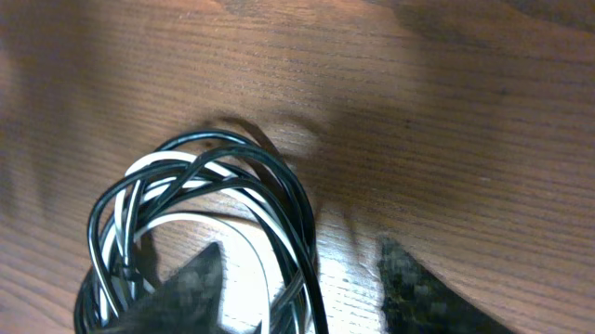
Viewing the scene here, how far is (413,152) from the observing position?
0.424 feet

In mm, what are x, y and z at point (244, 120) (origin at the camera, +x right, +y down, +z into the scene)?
(-24, -22, 144)

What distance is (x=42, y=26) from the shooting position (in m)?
0.166

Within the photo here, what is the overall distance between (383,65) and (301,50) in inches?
1.47

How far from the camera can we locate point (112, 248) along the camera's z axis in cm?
14.1

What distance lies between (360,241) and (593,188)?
0.304 feet

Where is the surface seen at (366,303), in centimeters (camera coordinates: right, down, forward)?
(3.2, 6.2, 13.4)

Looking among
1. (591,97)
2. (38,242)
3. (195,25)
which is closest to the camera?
(591,97)

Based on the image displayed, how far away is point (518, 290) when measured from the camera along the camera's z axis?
4.82 inches

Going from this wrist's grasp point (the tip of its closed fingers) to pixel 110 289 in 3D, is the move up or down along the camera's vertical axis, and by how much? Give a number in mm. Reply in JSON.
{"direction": "down", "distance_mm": 20}

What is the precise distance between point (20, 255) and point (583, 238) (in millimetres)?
277

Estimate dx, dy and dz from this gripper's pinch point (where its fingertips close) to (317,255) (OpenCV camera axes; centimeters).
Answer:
(1.1, 0.6, 4.4)

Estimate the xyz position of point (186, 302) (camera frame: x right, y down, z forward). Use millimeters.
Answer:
(-24, 30, 65)

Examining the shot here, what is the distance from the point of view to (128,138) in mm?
156

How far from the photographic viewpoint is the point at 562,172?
11.9 cm

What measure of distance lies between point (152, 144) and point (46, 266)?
0.096 metres

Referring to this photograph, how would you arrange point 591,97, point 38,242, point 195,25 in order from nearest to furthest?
point 591,97 → point 195,25 → point 38,242

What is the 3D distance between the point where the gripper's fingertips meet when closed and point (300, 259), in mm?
31

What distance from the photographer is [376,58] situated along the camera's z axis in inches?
5.18

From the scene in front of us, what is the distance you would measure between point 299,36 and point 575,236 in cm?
14.1

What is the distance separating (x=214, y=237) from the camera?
0.485 feet

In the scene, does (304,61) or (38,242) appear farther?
(38,242)

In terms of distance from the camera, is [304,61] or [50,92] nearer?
[304,61]

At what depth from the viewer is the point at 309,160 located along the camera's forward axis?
0.453 feet

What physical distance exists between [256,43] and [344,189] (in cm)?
8.0

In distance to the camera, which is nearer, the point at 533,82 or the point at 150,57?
the point at 533,82

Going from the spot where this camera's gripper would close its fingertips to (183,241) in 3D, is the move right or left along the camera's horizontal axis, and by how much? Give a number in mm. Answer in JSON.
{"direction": "left", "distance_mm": 56}
